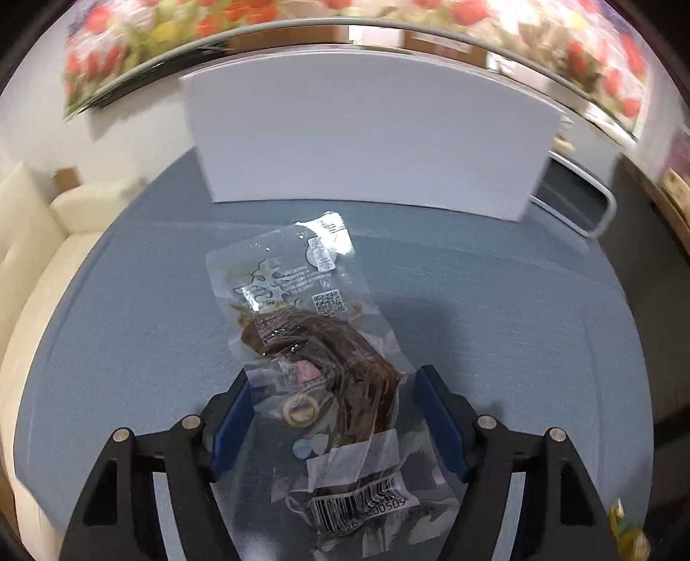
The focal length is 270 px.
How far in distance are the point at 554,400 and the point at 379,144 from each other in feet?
0.669

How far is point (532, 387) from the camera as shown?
0.116m

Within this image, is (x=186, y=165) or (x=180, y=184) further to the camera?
(x=186, y=165)

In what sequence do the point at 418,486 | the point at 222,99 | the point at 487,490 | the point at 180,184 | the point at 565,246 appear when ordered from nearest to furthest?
the point at 487,490
the point at 418,486
the point at 222,99
the point at 565,246
the point at 180,184

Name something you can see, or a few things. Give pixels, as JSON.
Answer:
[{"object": "clear snack pouch", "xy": [311, 367]}]

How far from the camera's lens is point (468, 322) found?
0.462 ft

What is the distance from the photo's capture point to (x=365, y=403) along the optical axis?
102mm

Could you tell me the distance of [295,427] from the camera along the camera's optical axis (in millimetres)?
107

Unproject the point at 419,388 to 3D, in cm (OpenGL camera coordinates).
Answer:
(3.5, -3.9, -10.8)

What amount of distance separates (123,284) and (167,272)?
0.045 meters

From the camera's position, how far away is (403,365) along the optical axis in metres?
0.126

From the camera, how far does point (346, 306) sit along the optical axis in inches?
5.71

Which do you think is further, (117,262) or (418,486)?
(117,262)

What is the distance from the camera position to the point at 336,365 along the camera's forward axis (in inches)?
4.52

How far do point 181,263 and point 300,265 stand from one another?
8.9 cm

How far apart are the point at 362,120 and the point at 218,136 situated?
10.7cm

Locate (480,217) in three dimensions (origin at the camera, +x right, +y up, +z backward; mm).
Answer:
(122, 71, -200)

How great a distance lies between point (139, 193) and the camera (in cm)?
23.3
